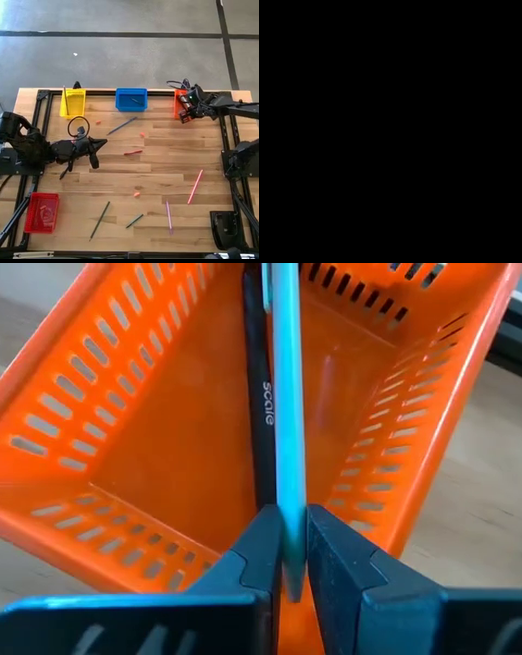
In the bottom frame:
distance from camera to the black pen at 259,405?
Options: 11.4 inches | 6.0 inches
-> 6.0 inches
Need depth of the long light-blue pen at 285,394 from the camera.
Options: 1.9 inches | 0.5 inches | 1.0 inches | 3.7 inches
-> 3.7 inches
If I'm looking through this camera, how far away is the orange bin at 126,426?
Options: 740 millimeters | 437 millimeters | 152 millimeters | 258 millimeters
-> 152 millimeters
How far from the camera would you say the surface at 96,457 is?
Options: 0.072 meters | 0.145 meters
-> 0.145 meters
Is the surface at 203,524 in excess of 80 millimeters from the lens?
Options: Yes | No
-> Yes
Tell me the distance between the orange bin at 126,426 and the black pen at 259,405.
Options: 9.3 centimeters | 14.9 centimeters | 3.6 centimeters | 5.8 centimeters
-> 5.8 centimeters
